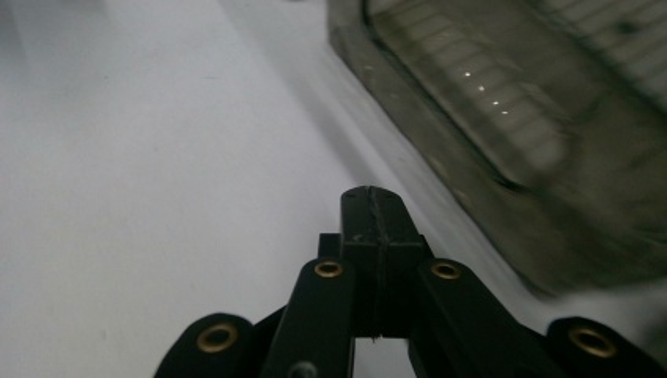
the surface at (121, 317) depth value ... 4.7 inches
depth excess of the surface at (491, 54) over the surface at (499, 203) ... 2.1 inches
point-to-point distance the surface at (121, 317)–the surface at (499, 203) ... 5.2 inches
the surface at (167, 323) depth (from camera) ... 4.6 inches
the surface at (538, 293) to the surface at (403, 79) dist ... 3.4 inches
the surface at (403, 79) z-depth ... 4.8 inches
